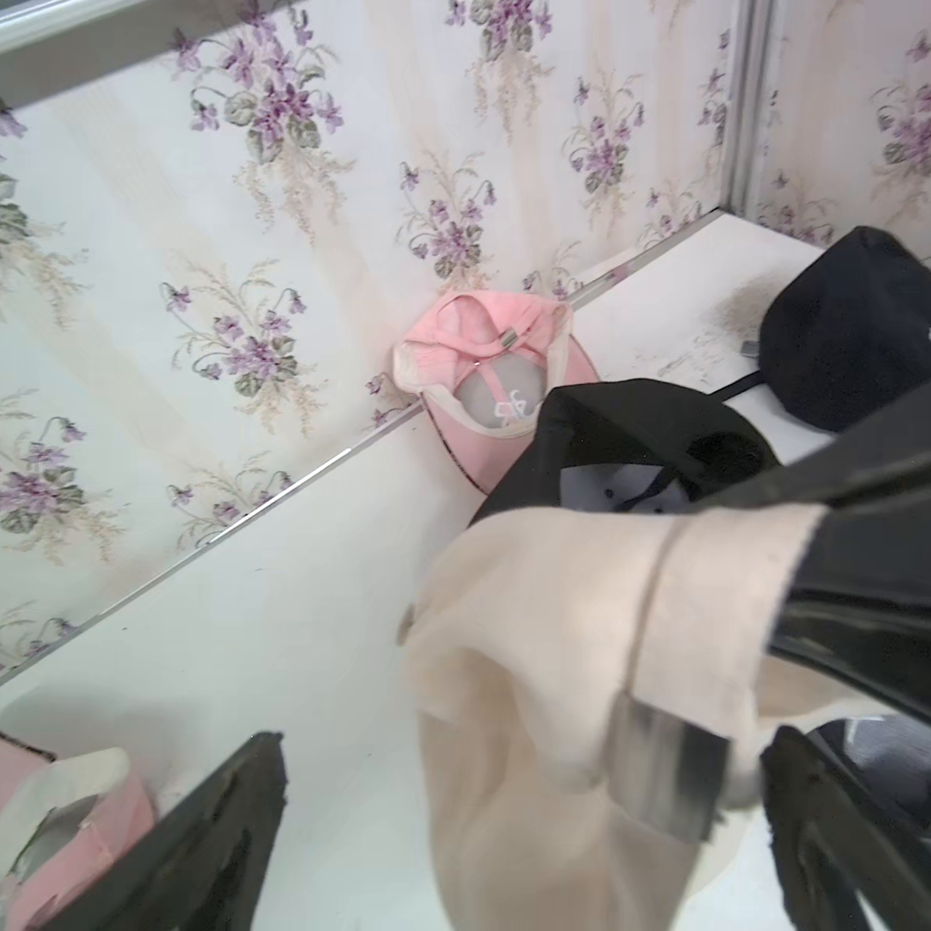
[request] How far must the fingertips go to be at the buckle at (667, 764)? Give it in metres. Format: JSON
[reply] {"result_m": 0.026}
